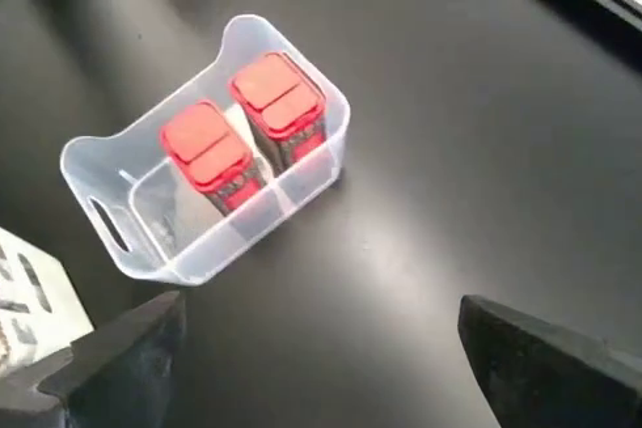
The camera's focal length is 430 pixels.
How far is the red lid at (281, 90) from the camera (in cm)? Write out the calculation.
Real size ≈ 4.9 cm
Edge pixels: (252, 118), (303, 72)
Size in the image = √((303 − 252)² + (118 − 72)²) = 69 px
Distance from the camera = focal length × real size / size in the image = 430 × 4.9 / 69 = 30.5 cm
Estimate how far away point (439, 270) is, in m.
0.321
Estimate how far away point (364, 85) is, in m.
0.374
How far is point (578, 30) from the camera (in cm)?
35.7
